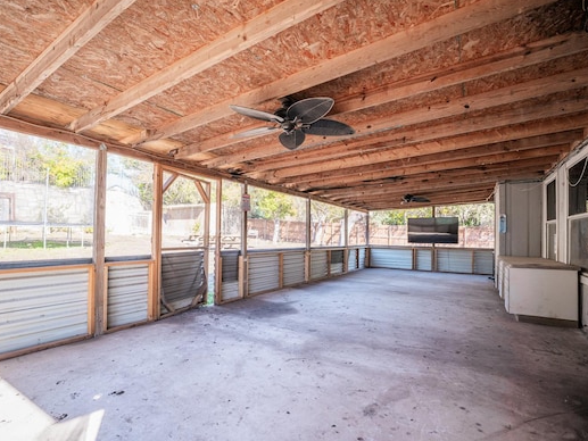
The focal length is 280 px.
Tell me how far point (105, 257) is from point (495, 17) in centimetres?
444

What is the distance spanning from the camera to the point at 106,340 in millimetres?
3272

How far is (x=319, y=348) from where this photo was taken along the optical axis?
3.16 meters

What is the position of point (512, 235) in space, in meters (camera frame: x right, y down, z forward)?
(4.66, 0.35, 6.18)

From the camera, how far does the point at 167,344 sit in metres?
3.16

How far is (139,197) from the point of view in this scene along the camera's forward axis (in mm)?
4201

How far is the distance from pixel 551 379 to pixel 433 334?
124 centimetres

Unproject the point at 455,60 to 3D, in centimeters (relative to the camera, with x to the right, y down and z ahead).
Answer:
(126, -125, 229)

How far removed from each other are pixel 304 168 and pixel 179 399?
4.29 metres

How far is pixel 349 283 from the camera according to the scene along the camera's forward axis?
772cm

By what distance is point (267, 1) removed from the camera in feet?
5.62

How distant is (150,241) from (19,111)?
2103 millimetres

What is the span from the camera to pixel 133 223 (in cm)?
410

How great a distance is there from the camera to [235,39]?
189 centimetres

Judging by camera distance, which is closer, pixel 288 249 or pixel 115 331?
pixel 115 331

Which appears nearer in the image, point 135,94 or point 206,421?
point 206,421

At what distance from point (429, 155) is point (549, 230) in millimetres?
3025

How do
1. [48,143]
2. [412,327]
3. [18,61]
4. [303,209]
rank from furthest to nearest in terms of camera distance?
[303,209]
[412,327]
[48,143]
[18,61]

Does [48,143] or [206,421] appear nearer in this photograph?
[206,421]

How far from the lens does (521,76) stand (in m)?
2.55

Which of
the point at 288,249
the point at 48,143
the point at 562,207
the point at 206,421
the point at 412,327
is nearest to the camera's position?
the point at 206,421

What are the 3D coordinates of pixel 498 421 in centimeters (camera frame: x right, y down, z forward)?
(140, 139, 194)

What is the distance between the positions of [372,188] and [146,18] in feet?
21.5
